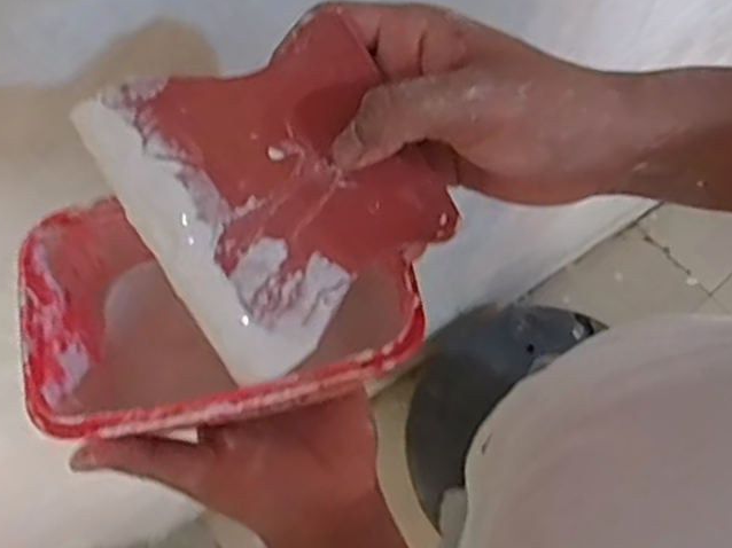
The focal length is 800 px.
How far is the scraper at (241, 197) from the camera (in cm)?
30.4
